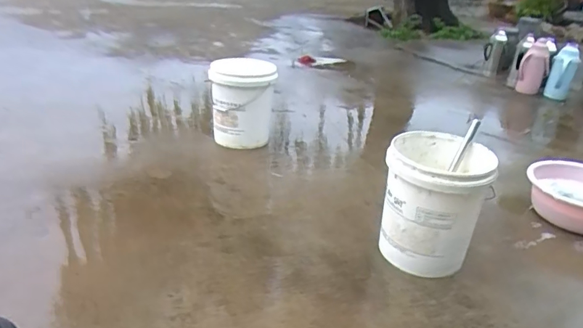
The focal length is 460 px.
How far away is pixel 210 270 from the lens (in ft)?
4.502

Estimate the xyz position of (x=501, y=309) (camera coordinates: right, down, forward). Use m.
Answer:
(0.578, 0.401, 1.269)

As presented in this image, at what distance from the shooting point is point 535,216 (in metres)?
1.724

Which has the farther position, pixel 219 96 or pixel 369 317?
pixel 219 96

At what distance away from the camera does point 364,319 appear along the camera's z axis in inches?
48.06

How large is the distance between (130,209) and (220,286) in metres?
0.513

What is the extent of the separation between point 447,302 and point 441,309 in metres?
0.040

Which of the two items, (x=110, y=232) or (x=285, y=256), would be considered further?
(x=110, y=232)

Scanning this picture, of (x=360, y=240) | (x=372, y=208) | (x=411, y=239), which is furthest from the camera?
(x=372, y=208)

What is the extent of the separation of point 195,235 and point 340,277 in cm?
47.8

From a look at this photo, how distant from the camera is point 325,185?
6.284 ft

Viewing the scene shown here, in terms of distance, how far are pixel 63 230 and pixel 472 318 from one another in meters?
1.309

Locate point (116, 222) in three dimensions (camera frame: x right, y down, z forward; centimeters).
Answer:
(-61.0, 20.5, 160.6)

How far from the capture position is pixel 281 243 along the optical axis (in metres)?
1.513

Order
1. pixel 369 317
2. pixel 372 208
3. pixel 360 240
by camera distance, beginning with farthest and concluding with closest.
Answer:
pixel 372 208 > pixel 360 240 > pixel 369 317

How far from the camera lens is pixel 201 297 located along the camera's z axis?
1270 millimetres

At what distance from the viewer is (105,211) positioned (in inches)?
64.27

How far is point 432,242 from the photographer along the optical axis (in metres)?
1.323

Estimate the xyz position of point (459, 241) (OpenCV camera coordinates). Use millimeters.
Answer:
(478, 222, 1316)

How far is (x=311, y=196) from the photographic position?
6.139 feet

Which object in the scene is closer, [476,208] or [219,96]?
[476,208]

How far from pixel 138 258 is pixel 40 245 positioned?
369 millimetres

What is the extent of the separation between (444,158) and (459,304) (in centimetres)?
45.3
